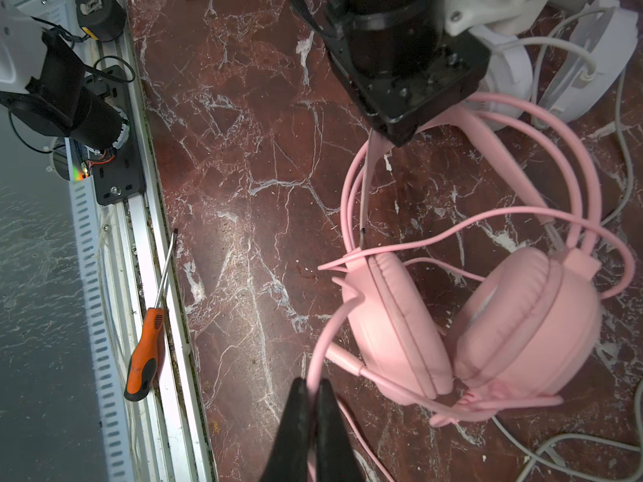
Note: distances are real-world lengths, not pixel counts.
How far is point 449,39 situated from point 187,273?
35.5 centimetres

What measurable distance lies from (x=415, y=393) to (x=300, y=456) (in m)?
0.127

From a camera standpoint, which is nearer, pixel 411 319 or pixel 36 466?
pixel 411 319

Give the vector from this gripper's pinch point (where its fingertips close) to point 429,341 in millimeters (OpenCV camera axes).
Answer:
(70, 7, 72)

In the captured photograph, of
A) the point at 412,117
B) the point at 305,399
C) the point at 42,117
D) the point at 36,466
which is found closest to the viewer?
the point at 305,399

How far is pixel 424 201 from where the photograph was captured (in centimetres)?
33.5

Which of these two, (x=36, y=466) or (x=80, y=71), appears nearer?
(x=80, y=71)

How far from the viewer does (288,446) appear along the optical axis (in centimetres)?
6.6

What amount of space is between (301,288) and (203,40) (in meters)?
0.378

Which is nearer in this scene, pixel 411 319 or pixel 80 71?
pixel 411 319

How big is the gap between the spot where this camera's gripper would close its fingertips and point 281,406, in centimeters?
26.8

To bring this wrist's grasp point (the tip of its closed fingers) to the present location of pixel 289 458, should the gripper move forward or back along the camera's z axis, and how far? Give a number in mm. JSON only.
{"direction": "back", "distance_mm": 33}

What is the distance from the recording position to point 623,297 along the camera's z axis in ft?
0.988

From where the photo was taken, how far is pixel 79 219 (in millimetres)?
378

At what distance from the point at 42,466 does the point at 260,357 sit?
316mm

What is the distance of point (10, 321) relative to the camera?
0.366 m

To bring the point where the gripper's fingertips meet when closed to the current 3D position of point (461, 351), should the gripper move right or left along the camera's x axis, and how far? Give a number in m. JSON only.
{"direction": "right", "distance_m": 0.096}

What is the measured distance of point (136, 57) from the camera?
40.8 centimetres

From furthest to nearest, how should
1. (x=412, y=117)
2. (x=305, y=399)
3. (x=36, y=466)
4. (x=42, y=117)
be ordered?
(x=36, y=466) > (x=42, y=117) > (x=412, y=117) > (x=305, y=399)

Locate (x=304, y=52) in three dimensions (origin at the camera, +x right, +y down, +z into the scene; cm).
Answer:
(-2.6, -24.8, 37.7)

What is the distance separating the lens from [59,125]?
28.7 cm

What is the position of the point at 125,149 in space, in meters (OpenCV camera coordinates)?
(-0.283, -0.123, 0.375)

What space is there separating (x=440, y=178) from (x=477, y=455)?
286 mm

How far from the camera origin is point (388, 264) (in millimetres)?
190

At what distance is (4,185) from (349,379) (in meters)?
0.581

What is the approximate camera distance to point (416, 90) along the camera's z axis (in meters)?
0.163

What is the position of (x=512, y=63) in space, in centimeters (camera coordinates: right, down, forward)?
(16.8, -14.7, 24.5)
